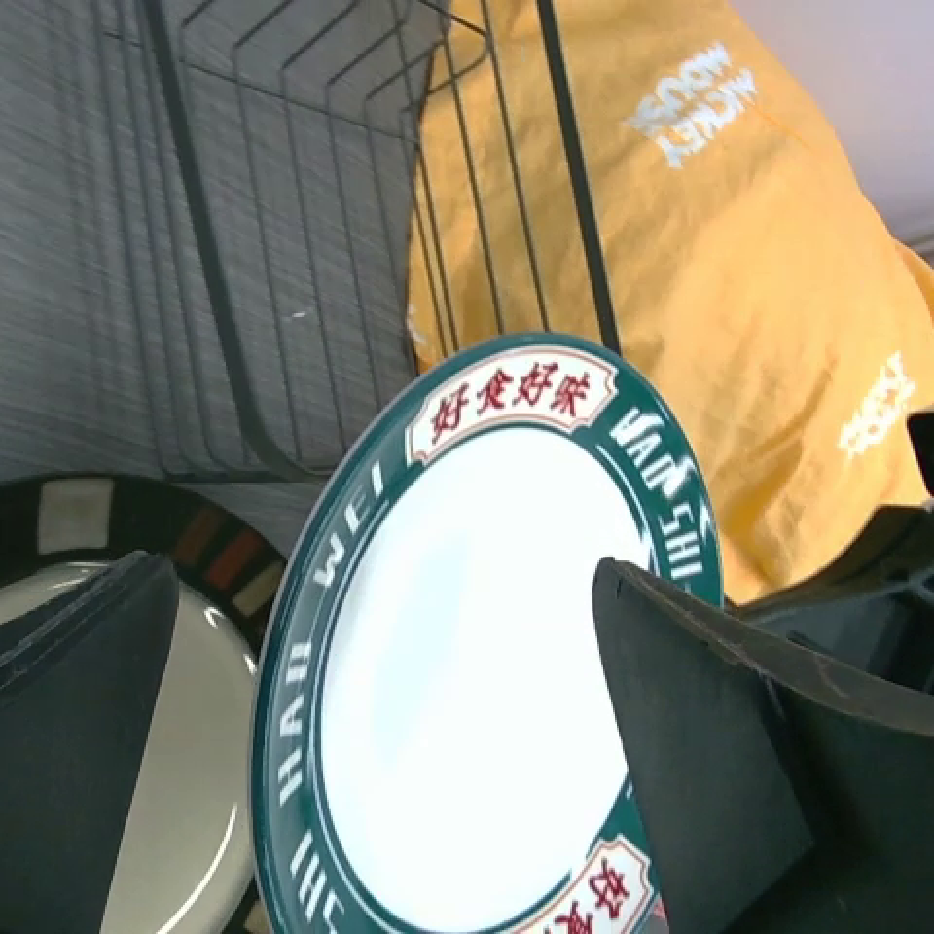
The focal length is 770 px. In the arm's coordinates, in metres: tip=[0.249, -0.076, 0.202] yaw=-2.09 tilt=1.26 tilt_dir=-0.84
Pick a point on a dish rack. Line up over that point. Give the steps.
Dish rack: at (273, 199)
Where the gripper would land: (313, 573)
Gap right in the picture ≈ 0.103 m (measured in the arm's xy plane; from this camera angle, the point appears left of the landing spot)
Gap up in the picture ≈ 0.220 m
Picture right, in the arm's axes = (cos(yaw), sin(yaw)) = (cos(-2.09), sin(-2.09)) = (-0.496, -0.868)
Picture up, in the arm's axes = (-sin(yaw), cos(yaw)) = (0.868, -0.496)
Move = gap right × picture right + gap up × picture up = 0.103 × (-0.496, -0.868) + 0.220 × (0.868, -0.496) = (0.140, -0.199) m
Target = tip + move = (0.249, -0.076) + (0.140, -0.199) = (0.389, -0.275) m
Length of the move = √(0.140² + (-0.199)²) = 0.243 m
Lined up to begin with (within 0.02 m)? 0.243 ≥ 0.02, so no
